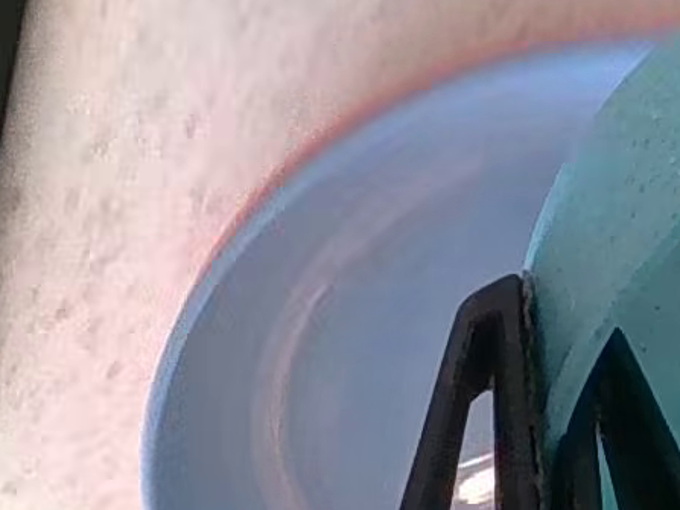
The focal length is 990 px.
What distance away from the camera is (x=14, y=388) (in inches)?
9.66

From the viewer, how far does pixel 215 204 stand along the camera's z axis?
227mm

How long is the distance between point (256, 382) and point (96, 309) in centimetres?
4.1

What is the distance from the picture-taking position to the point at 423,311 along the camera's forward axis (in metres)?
0.241

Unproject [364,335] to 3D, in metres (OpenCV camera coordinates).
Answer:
(0.007, 0.020, 0.242)

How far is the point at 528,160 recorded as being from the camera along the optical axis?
222mm

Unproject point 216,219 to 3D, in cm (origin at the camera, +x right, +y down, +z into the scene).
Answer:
(-2.7, -0.7, 22.9)

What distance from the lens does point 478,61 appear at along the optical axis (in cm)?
22.1

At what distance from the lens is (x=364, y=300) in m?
0.238

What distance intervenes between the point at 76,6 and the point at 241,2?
0.032m

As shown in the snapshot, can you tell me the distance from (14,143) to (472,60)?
0.328 feet

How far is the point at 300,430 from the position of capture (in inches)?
9.73

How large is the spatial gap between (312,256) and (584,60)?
7.3 cm

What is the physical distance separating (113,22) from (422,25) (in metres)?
0.063

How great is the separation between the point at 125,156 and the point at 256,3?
0.043 meters

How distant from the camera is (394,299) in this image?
238 mm

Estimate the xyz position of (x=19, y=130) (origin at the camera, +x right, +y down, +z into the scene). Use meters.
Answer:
(-0.067, -0.026, 0.218)

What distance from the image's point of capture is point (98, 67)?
0.698ft
